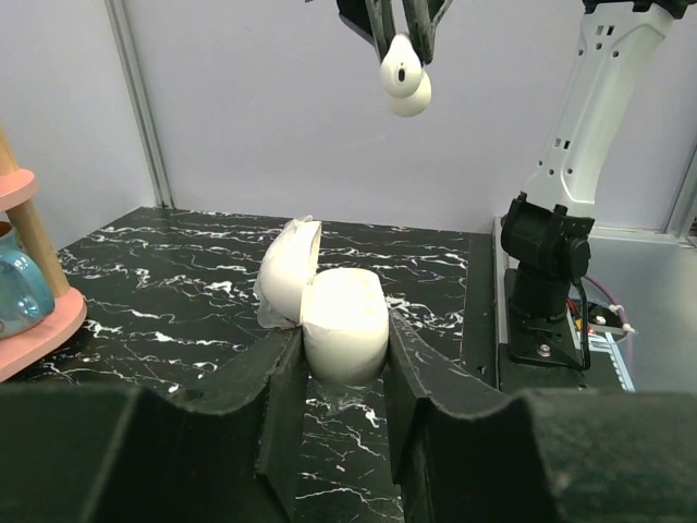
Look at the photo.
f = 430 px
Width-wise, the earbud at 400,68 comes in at 12 millimetres.
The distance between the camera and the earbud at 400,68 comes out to 127 millimetres.
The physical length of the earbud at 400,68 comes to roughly 19 millimetres.
